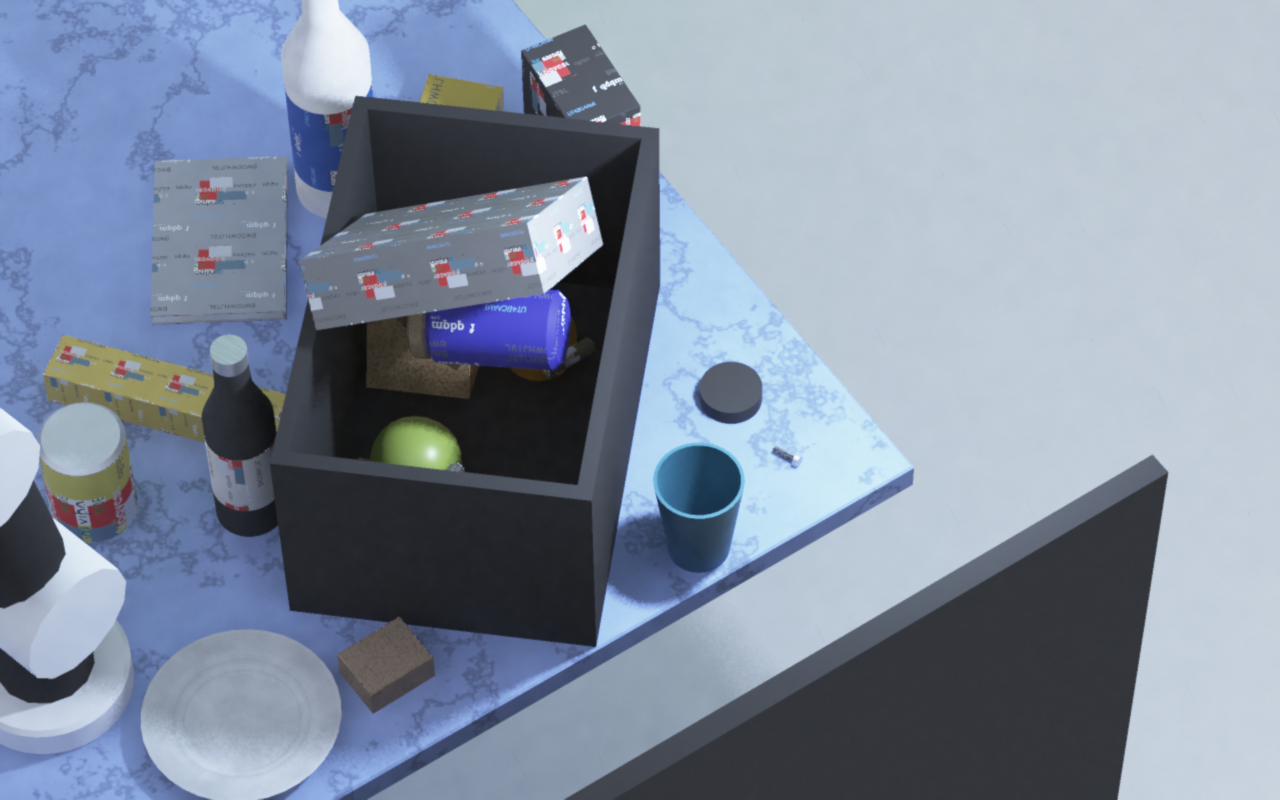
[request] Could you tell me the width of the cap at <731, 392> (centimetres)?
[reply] 5
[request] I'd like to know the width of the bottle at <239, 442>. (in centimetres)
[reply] 6
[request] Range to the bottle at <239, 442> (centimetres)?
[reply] 371
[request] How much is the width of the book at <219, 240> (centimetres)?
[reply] 12
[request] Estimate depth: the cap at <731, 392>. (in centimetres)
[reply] 388
